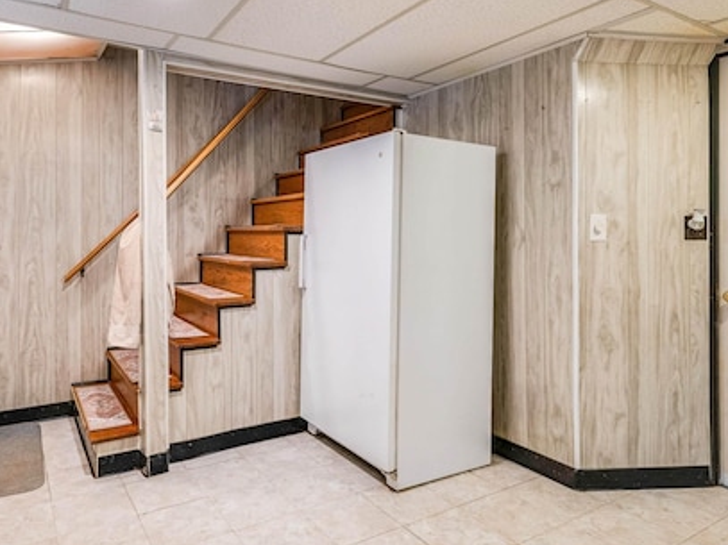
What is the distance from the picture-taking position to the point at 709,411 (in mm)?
2891

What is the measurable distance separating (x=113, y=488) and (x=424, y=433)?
5.26 feet

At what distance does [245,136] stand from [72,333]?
1.94 meters

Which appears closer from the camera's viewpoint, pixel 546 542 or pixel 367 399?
pixel 546 542

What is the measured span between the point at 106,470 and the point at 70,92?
8.01 feet

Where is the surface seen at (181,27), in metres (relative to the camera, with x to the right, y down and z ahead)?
(-0.87, -1.17, 2.17)

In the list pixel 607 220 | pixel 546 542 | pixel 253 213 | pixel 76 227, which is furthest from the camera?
pixel 253 213

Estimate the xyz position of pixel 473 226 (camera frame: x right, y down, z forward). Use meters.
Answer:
(0.58, -0.27, 2.80)

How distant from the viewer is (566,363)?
2.76 meters

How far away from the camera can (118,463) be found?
2.57 meters

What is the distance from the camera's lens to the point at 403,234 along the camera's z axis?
2524 mm

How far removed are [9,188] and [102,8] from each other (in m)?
1.71

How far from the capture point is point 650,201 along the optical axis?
273 cm

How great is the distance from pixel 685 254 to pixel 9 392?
13.4ft

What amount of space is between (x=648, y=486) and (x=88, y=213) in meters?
3.69

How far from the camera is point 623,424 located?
2.78 meters

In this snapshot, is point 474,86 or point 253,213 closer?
point 474,86

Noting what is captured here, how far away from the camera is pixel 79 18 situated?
201cm

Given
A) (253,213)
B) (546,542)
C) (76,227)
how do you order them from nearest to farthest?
(546,542), (76,227), (253,213)

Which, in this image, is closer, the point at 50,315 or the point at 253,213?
the point at 50,315

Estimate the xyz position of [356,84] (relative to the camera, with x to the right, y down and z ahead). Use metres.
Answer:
(-0.06, -1.25, 3.20)

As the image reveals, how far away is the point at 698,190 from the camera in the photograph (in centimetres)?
278

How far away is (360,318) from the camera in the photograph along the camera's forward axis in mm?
2731
